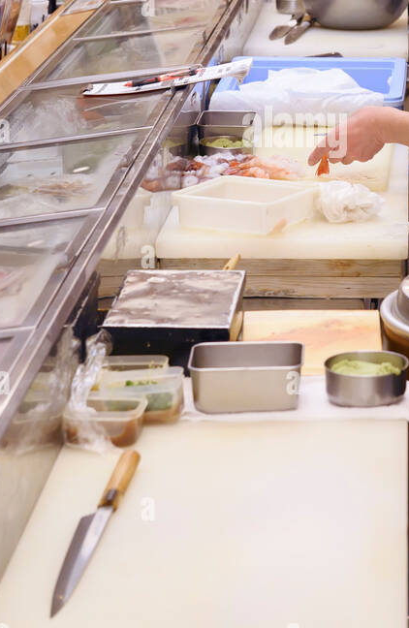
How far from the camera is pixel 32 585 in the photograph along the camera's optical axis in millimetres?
1677

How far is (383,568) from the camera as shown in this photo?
1.66 m

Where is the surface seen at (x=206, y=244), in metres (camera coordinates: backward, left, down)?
(-2.72, 0.00, -0.13)

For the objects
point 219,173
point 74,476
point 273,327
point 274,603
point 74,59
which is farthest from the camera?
point 74,59

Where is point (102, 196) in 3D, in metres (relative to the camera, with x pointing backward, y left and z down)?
(-2.56, 0.19, -0.21)

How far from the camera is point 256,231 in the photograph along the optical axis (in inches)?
108

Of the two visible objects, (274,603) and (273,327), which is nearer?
(274,603)

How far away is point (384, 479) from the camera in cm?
185

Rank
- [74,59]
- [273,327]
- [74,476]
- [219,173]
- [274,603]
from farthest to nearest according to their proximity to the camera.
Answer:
[74,59] → [219,173] → [273,327] → [74,476] → [274,603]

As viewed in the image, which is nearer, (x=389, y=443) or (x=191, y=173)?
(x=389, y=443)

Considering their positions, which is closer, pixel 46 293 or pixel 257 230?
pixel 46 293

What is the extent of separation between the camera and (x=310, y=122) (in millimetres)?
3513

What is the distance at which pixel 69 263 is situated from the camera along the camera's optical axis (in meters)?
2.24

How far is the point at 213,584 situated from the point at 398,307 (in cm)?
67

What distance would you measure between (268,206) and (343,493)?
100 centimetres

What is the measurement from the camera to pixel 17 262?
7.47 ft

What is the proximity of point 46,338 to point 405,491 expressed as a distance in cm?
53

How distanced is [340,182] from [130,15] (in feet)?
5.24

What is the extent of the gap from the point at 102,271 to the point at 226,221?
0.54m

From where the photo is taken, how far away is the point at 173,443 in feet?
6.50

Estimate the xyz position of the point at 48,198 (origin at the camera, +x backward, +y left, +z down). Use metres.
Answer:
(-2.58, 0.28, -0.21)

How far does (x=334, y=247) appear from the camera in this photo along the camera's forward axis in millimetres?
2697

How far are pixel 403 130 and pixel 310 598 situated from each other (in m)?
1.37
